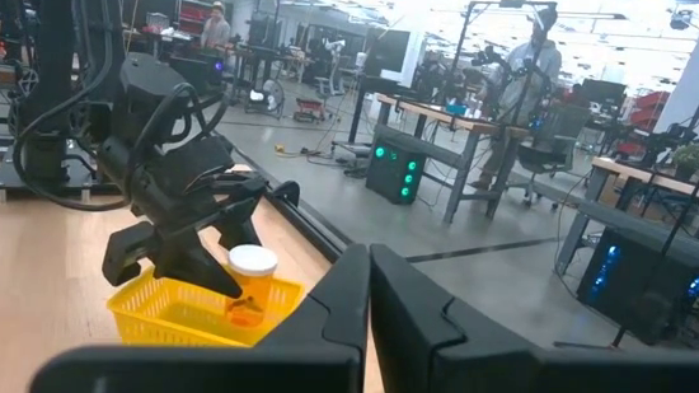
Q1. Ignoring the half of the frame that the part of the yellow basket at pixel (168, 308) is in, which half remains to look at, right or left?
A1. right

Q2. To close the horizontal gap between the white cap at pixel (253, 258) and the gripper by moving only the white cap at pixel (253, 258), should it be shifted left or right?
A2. right

